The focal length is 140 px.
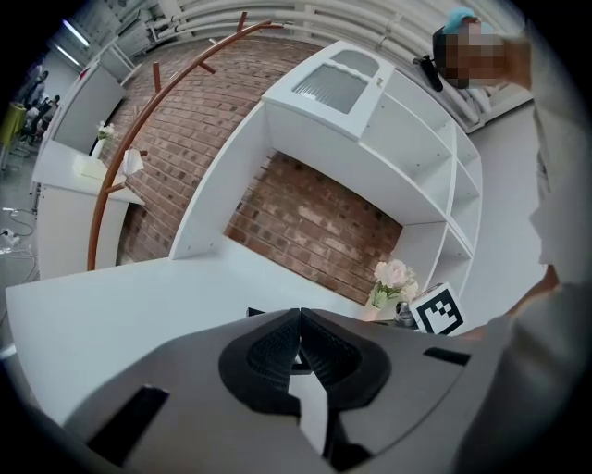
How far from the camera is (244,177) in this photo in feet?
1.46

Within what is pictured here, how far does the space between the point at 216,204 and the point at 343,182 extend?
0.45m

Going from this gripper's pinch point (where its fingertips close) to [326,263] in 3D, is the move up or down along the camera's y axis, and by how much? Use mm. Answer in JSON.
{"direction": "down", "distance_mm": 54}

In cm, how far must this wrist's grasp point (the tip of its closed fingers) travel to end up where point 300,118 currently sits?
42.2

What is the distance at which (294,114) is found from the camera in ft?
0.98

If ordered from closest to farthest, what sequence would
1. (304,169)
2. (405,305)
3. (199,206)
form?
1. (405,305)
2. (199,206)
3. (304,169)

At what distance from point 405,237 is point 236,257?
0.68 metres

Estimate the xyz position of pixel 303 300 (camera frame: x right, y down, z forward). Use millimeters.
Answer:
(26, 241, 522)

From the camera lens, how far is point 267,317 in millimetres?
89

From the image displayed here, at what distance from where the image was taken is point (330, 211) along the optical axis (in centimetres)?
59.9

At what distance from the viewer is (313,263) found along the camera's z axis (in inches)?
23.54

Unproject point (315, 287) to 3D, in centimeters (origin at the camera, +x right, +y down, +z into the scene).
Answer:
(7.3, 19.0, 53.0)

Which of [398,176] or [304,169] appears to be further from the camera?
[304,169]

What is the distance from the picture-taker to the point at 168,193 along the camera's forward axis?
1.803 feet

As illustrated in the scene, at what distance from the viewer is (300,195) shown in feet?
1.94

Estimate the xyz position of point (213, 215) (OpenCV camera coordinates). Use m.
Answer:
(-0.252, -0.071, 0.384)

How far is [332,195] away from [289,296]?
1.514ft

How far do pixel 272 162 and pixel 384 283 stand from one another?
2.064 ft

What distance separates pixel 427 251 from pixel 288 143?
1.996 feet

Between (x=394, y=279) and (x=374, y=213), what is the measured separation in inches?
15.12

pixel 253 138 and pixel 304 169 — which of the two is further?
pixel 304 169

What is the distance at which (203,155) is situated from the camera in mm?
558

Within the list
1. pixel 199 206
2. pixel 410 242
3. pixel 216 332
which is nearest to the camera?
pixel 216 332

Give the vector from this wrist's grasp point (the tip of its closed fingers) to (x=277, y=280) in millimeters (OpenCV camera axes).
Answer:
(-84, 106, 406)

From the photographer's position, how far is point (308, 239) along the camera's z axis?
1.953 feet

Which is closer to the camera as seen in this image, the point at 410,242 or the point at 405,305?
the point at 405,305

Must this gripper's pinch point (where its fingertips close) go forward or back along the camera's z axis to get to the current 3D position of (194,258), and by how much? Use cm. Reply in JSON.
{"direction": "forward", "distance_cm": 25.8}
